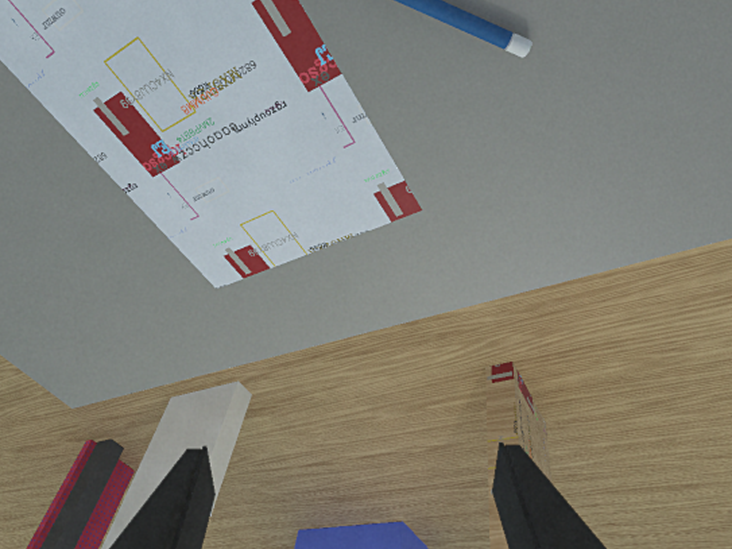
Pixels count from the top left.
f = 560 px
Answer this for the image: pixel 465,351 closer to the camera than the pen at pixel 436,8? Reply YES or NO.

NO

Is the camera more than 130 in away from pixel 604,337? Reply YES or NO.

NO

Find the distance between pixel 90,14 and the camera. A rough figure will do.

0.36 m

